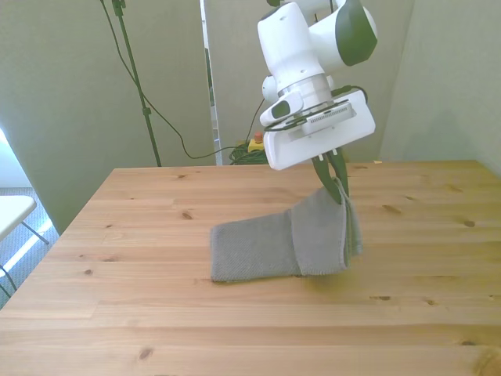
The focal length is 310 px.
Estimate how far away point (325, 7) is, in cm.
67.9
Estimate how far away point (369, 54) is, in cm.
54.7
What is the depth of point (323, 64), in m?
0.562
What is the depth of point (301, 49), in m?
0.496
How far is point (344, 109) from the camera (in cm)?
54.1
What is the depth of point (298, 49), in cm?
49.5
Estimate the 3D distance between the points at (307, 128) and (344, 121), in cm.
6.6
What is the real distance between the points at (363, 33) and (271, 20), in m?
0.155
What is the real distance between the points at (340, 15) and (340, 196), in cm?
30.9
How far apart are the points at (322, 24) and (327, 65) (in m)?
0.068
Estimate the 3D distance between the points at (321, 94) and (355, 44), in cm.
10.7
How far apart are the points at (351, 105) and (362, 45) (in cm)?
10.0
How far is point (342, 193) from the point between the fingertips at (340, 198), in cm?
1.1
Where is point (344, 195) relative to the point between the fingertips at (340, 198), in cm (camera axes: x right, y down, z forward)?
0.4, -0.6, -1.1
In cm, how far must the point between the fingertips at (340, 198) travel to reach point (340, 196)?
1.4
